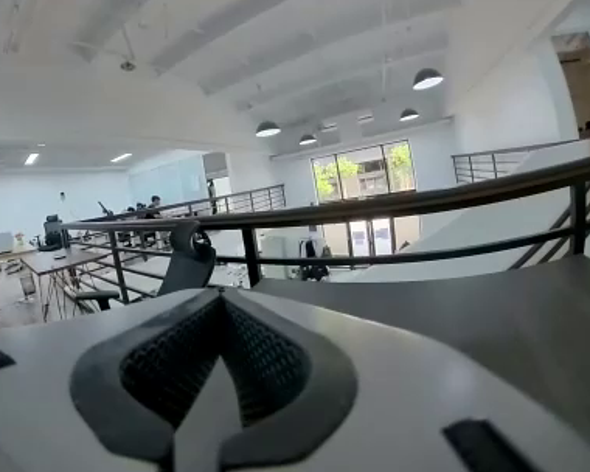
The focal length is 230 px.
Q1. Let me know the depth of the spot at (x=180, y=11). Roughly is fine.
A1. 2.12 m

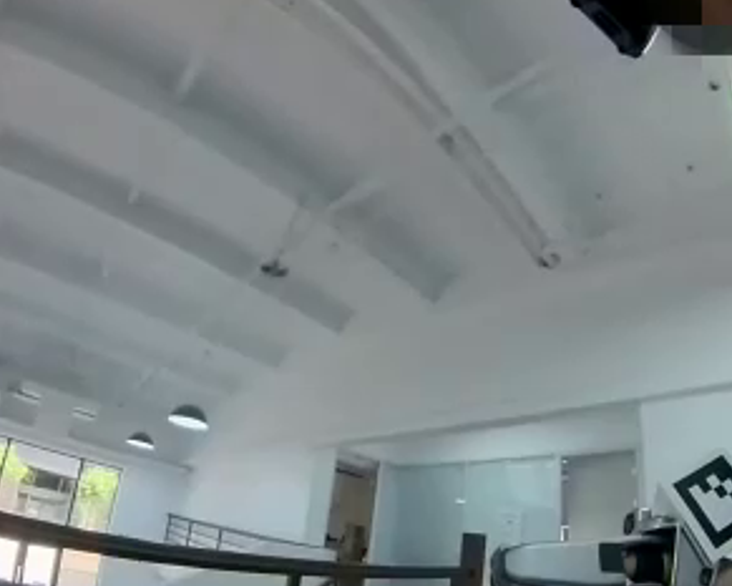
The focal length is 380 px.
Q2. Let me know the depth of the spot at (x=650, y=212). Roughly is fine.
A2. 2.77 m

